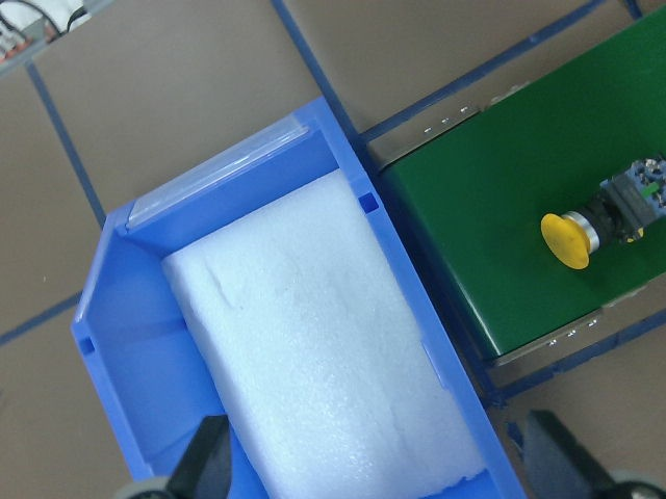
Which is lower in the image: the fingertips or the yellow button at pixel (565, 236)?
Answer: The fingertips
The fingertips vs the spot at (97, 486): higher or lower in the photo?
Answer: Higher
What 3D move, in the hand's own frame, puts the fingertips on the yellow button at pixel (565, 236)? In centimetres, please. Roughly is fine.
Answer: right 13, up 5 and forward 14
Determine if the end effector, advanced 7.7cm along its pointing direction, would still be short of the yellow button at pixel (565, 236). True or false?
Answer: True
